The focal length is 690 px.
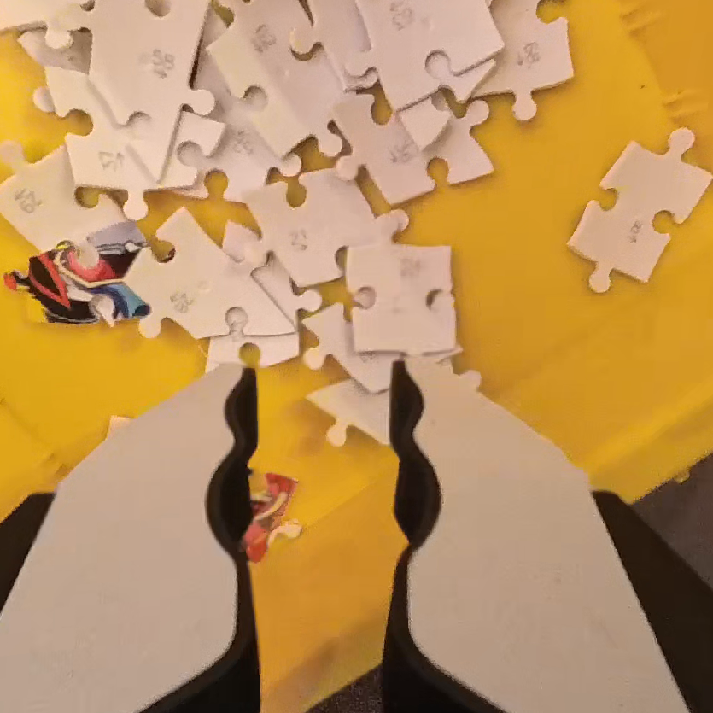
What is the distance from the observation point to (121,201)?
16.9 centimetres

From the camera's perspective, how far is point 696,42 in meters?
0.159

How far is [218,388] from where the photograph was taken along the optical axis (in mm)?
114

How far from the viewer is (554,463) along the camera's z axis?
0.099m

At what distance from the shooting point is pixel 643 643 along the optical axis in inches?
2.79

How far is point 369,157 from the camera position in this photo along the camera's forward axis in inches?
6.63
